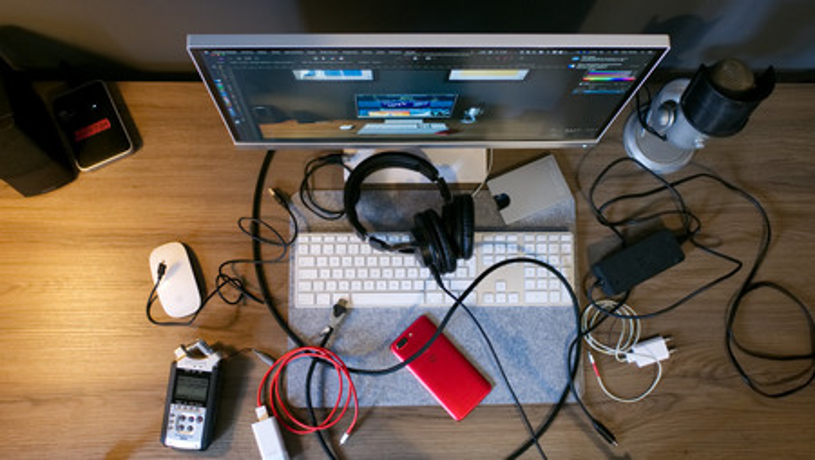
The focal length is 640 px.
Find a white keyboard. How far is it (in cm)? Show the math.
Pixel: (417, 287)
Edge pixels: (294, 272), (573, 268)
Size in the image = sqrt((573 - 294)^2 + (272 - 268)^2) = 279 px
True size ≈ 43.2 cm
Distance = focal length * true size / size in the image = 640 * 43.2 / 279 = 99.1 cm
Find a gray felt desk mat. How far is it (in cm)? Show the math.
Pixel: (381, 326)
Edge pixels: (290, 312), (573, 326)
Size in the image = sqrt((573 - 290)^2 + (326 - 312)^2) = 283 px
True size ≈ 43.4 cm
Distance = focal length * true size / size in the image = 640 * 43.4 / 283 = 98.1 cm
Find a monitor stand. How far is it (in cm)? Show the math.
Pixel: (437, 156)
Edge pixels: (346, 163), (488, 165)
Size in the image = sqrt((488 - 346)^2 + (165 - 163)^2) = 142 px
True size ≈ 22.9 cm
Distance = focal length * true size / size in the image = 640 * 22.9 / 142 = 103.2 cm
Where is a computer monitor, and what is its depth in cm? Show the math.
Pixel: (422, 86)
Edge pixels: (209, 89), (651, 71)
Size in the image = sqrt((651 - 209)^2 + (89 - 71)^2) = 442 px
True size ≈ 57.7 cm
Distance = focal length * true size / size in the image = 640 * 57.7 / 442 = 83.5 cm
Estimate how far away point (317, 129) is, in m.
0.93
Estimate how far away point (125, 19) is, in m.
0.97
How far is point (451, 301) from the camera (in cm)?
98.4
